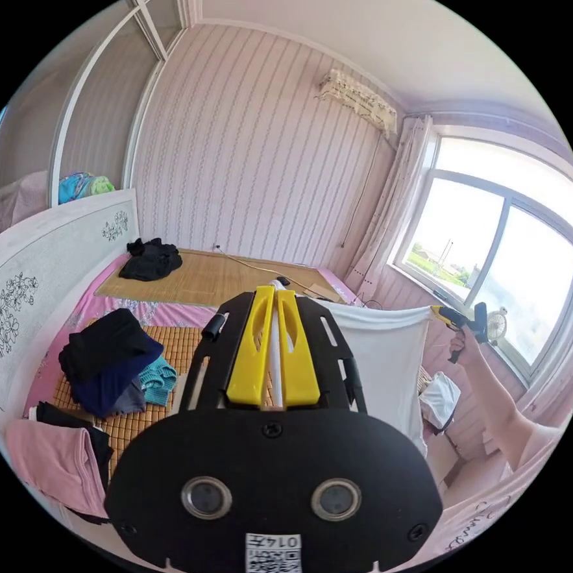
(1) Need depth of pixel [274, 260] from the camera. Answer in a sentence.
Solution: The camera is separated from pixel [274, 260] by 7.2 ft.
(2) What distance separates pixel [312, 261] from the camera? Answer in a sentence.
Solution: Along the camera's viewing axis, pixel [312, 261] is 7.7 ft out.
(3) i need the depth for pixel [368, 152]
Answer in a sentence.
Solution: Seen from the camera, pixel [368, 152] lies at a depth of 5.6 ft.
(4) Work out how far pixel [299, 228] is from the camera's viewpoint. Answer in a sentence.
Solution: Looking through the camera, pixel [299, 228] is about 6.7 ft away.
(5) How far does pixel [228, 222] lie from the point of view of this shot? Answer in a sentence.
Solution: Pixel [228, 222] has a depth from the camera of 5.9 ft.
